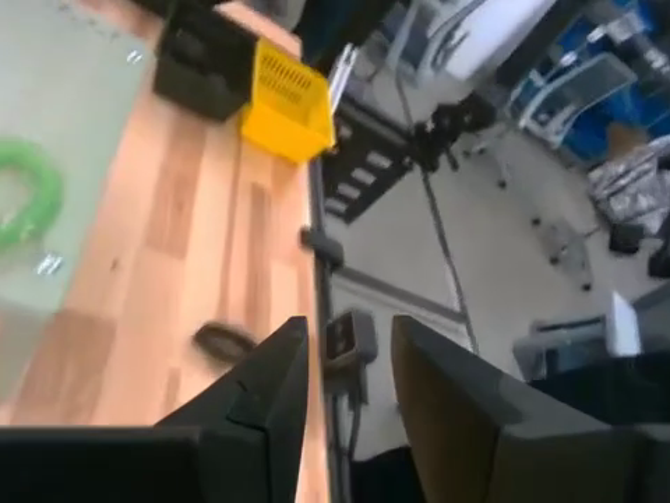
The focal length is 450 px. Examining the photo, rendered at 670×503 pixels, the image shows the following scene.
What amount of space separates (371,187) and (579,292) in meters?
3.304

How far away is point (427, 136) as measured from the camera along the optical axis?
2.660 feet

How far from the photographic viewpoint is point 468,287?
253.8 centimetres

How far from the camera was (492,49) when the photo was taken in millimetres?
3720

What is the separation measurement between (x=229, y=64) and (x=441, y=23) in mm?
2081

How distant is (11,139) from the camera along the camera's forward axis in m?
0.203

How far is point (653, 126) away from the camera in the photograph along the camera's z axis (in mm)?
4431

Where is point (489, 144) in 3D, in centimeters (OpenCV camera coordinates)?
(135.8, -94.4, 406.9)

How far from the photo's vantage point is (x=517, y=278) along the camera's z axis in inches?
118.97

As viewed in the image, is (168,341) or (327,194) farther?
(327,194)

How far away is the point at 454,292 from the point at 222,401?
2.450m

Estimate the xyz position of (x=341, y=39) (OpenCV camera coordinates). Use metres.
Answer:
(0.008, -0.297, 0.637)

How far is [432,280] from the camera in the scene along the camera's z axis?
2.352 meters

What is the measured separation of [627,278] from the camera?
12.437 ft

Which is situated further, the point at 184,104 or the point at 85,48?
the point at 184,104

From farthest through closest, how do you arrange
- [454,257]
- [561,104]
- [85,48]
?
[561,104] > [454,257] > [85,48]

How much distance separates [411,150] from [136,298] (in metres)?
0.583

